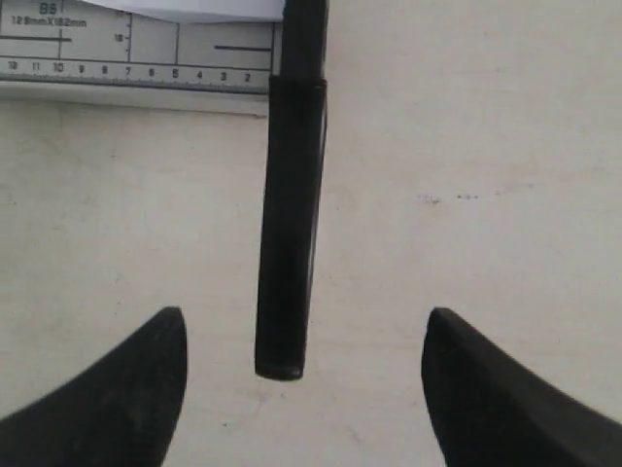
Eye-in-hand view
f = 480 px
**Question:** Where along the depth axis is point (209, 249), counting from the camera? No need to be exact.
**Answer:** That's 0.24 m.

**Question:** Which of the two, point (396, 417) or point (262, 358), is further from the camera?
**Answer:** Point (396, 417) is the more distant one.

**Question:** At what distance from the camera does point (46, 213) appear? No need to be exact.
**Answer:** Depth: 0.24 m.

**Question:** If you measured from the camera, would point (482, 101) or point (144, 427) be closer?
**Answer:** Point (144, 427), by the look of it.

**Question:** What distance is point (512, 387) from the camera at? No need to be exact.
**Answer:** Estimated at 0.08 m.

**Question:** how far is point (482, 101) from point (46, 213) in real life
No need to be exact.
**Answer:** Somewhere around 0.22 m.

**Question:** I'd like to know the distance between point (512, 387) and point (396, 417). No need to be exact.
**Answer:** My estimate is 0.16 m.

